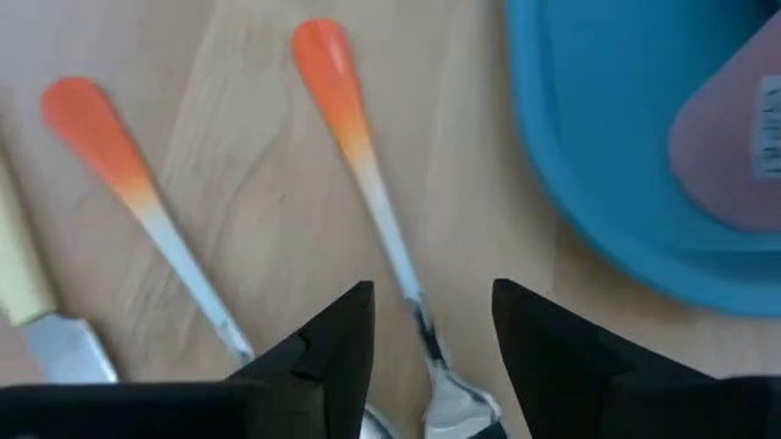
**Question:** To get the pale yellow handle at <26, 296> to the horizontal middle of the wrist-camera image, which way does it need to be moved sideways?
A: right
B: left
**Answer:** A: right

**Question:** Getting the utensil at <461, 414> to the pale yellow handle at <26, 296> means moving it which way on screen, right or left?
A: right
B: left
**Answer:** B: left

